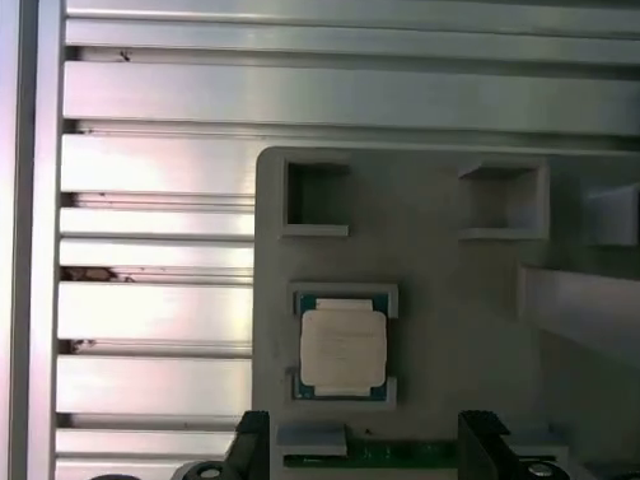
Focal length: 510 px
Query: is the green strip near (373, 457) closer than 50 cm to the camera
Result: yes
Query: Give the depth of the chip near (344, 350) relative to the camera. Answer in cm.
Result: roughly 25.1 cm
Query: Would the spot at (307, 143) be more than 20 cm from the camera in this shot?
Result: yes
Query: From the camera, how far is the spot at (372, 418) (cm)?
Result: roughly 26.6 cm
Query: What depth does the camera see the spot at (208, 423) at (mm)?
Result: roughly 273 mm
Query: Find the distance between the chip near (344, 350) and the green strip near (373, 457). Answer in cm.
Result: roughly 5.6 cm
